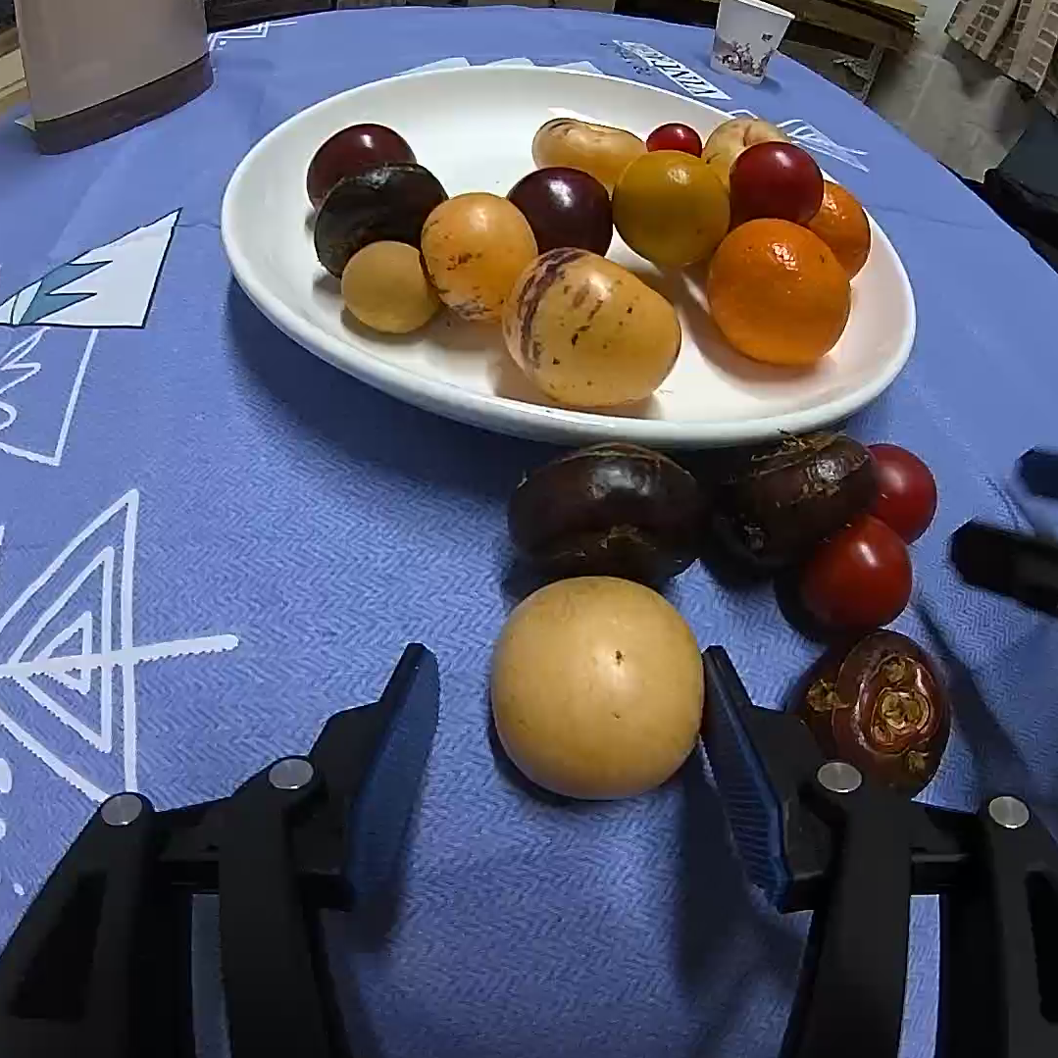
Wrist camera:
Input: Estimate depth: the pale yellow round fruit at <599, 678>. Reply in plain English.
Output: I'd estimate 10.0 cm.
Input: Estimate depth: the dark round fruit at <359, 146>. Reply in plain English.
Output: I'd estimate 17.1 cm.
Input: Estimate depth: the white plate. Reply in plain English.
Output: I'd estimate 25.1 cm.
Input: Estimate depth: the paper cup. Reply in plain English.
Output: I'd estimate 39.5 cm.
